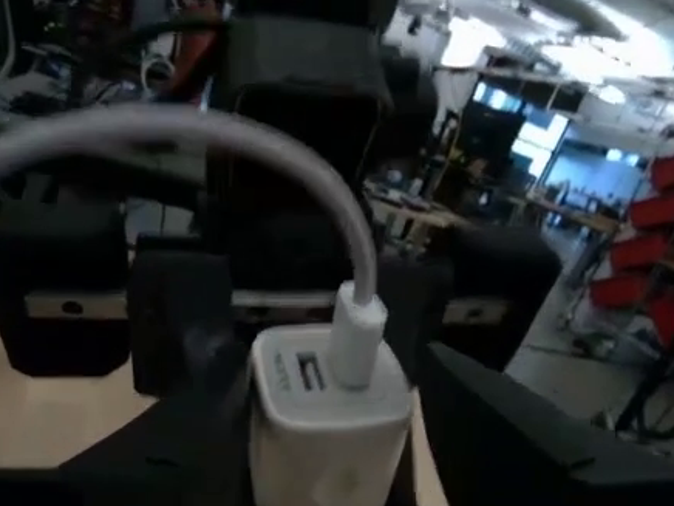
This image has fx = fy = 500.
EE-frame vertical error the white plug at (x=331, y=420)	Down: 5 millimeters.
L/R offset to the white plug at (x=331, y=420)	Left: 1 millimeter.
